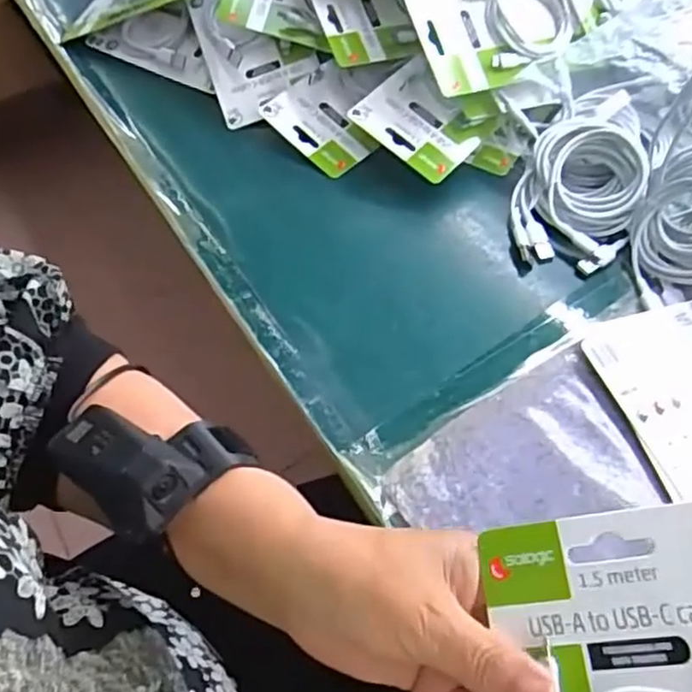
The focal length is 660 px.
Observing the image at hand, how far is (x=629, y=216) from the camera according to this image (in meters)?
0.496

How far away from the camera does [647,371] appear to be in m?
0.432

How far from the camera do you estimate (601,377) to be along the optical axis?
0.437 meters

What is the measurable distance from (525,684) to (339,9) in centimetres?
55.1

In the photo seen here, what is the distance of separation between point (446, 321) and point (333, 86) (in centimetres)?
25.5

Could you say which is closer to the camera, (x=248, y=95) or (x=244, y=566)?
(x=244, y=566)

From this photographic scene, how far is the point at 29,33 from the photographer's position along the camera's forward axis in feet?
5.353

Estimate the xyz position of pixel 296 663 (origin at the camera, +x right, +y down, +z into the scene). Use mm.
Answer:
(-41, 265, 565)

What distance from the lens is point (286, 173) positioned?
57.9 cm

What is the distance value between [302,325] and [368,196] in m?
0.149

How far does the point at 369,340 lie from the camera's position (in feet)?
1.533

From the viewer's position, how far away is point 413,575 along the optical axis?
26.3 centimetres

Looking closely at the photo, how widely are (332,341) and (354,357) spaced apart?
21mm

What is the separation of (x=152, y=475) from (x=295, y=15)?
480 mm

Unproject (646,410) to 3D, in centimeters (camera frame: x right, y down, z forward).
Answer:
(19.2, 4.1, 41.8)

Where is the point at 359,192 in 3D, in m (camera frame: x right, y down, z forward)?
(0.012, -0.132, 0.561)

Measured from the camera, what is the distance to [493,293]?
49.0 centimetres

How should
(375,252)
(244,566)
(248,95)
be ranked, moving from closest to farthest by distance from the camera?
(244,566) < (375,252) < (248,95)

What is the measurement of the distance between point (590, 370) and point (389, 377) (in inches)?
5.36

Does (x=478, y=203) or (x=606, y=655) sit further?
(x=478, y=203)

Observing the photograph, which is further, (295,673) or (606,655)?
(295,673)

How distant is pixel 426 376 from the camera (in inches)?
17.68

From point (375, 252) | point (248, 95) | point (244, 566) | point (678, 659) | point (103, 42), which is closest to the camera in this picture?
point (678, 659)
